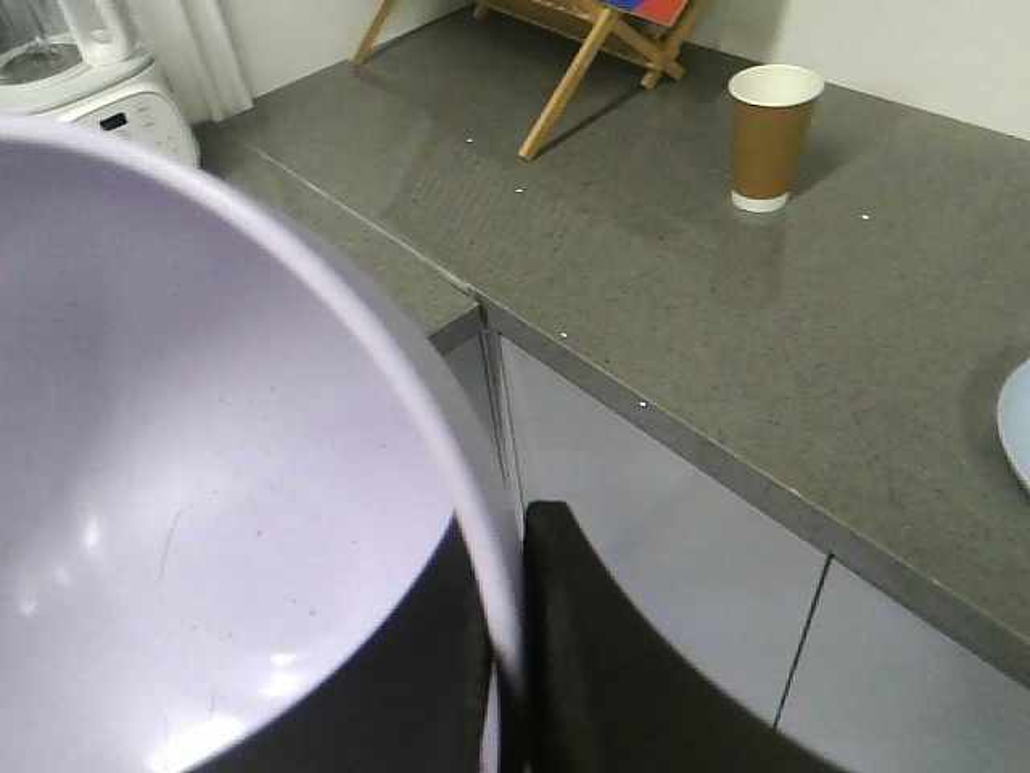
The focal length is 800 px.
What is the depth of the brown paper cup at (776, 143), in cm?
82.2
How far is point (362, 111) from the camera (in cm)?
116.9
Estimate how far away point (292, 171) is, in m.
1.06
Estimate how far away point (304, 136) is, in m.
1.14
